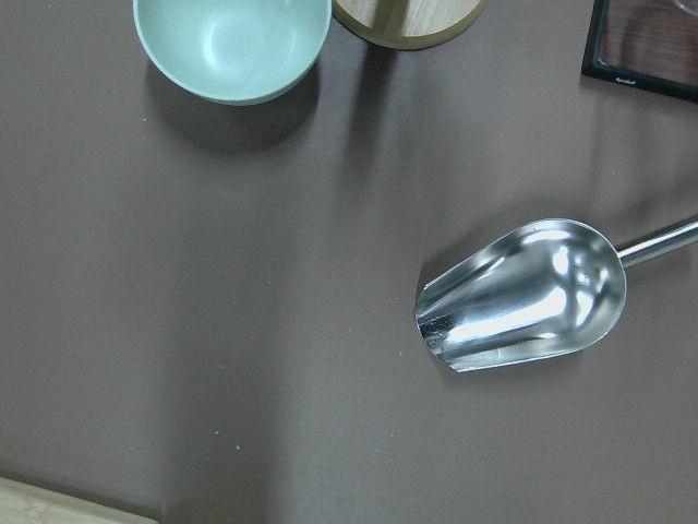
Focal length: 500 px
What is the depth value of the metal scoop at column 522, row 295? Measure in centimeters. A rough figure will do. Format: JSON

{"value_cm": 37}

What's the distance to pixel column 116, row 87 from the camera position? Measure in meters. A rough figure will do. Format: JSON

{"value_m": 0.39}

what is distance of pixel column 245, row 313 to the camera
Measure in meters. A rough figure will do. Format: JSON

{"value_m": 0.39}

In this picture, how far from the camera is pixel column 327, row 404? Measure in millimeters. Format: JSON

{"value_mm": 386}

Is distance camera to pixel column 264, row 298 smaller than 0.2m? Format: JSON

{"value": false}

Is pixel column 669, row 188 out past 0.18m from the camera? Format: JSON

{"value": true}

